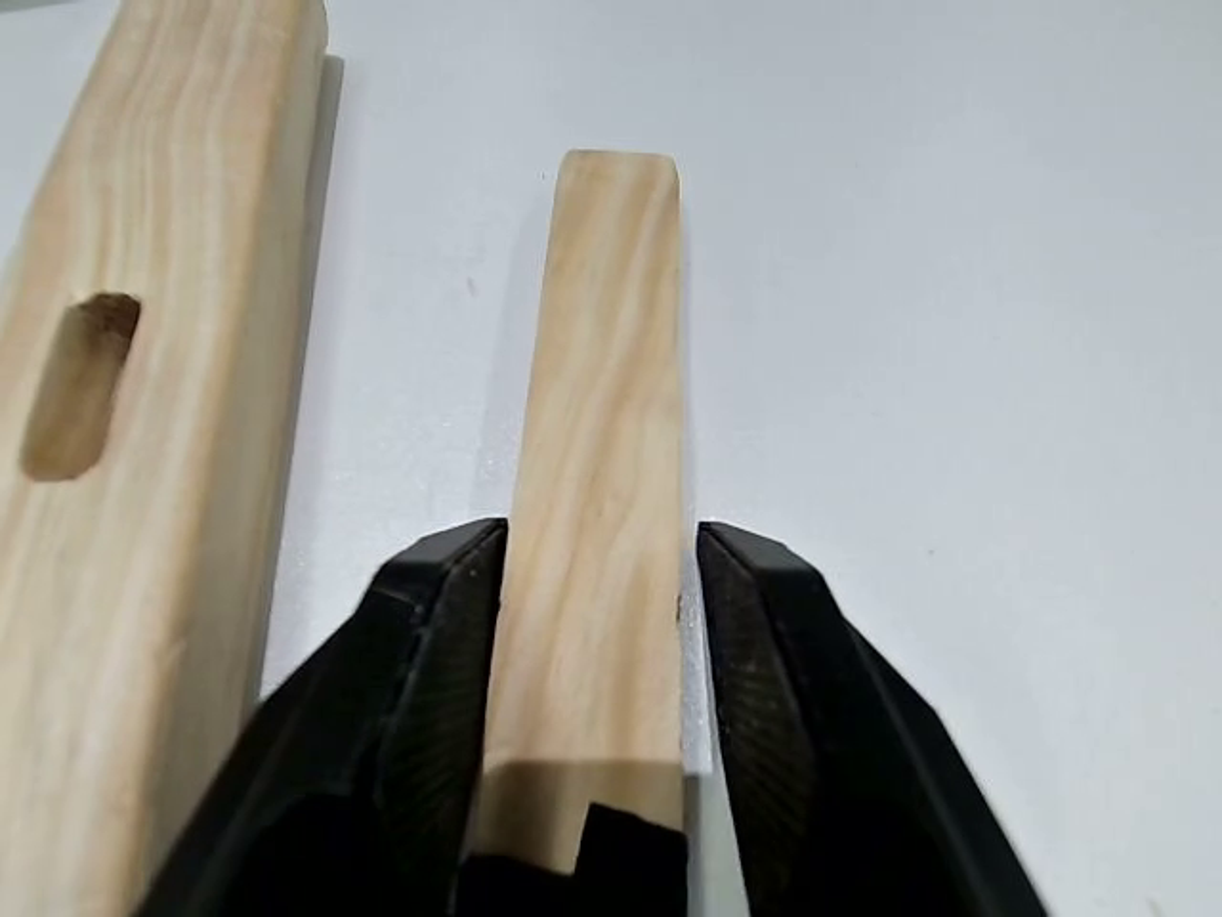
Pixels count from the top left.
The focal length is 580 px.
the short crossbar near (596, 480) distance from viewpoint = 0.09 meters
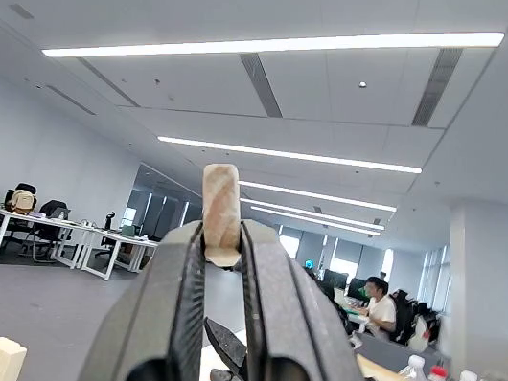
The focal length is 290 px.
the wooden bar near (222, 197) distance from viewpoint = 0.10 meters
